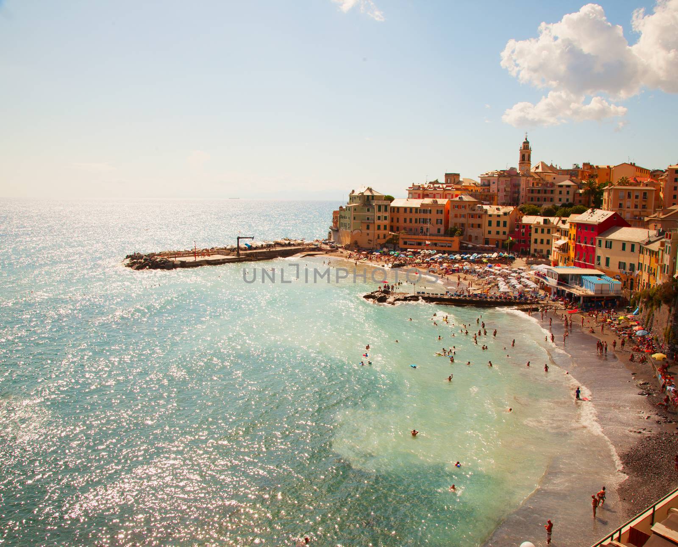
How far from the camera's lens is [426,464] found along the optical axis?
29.2 m

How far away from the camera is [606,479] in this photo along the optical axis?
89.1ft

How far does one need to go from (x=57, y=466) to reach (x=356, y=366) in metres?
24.9

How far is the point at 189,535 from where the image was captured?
23703 mm

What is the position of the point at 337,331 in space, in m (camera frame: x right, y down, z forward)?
(-0.17, 6.85, 55.81)

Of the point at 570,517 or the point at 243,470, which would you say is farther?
the point at 243,470

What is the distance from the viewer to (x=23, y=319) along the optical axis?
61.2 meters

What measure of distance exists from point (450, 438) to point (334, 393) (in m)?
10.6

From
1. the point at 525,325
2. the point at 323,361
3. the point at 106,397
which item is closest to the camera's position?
the point at 106,397

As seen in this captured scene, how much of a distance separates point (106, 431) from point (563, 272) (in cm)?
5861

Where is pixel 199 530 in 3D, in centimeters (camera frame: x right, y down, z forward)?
(-709, 1302, 2409)

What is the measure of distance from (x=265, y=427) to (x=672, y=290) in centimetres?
3835

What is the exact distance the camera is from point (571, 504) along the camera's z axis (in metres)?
25.2

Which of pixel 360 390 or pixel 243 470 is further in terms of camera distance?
pixel 360 390

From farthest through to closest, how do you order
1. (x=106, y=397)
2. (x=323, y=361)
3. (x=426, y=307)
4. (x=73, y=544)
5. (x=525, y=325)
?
(x=426, y=307) > (x=525, y=325) > (x=323, y=361) > (x=106, y=397) > (x=73, y=544)

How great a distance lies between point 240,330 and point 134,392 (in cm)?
1840

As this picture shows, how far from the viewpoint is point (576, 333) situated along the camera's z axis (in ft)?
174

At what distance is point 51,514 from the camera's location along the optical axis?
25312mm

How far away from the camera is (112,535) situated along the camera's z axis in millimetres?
23781

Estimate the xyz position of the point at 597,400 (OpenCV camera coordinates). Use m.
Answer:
(20.04, 9.85, 36.84)

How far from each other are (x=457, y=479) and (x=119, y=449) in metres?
21.6

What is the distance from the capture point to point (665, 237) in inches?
2035
